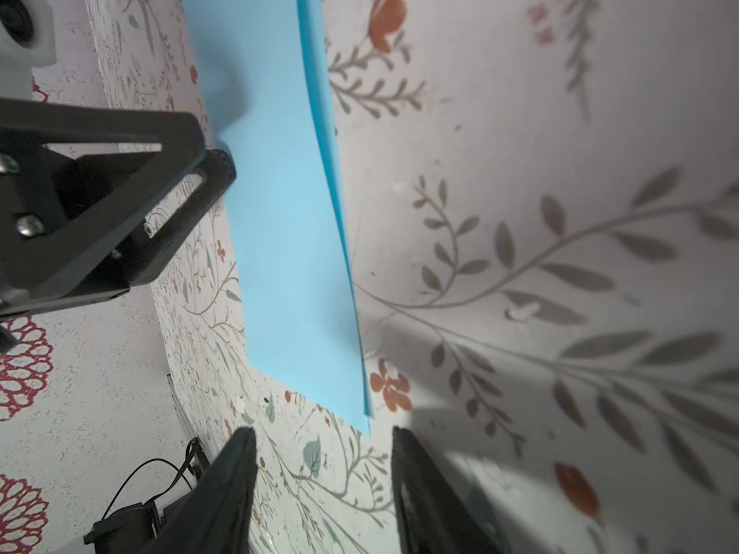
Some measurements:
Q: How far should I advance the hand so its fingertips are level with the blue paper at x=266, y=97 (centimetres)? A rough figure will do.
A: 7 centimetres.
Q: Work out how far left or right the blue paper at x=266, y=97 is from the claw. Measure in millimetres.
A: Left by 20 millimetres.
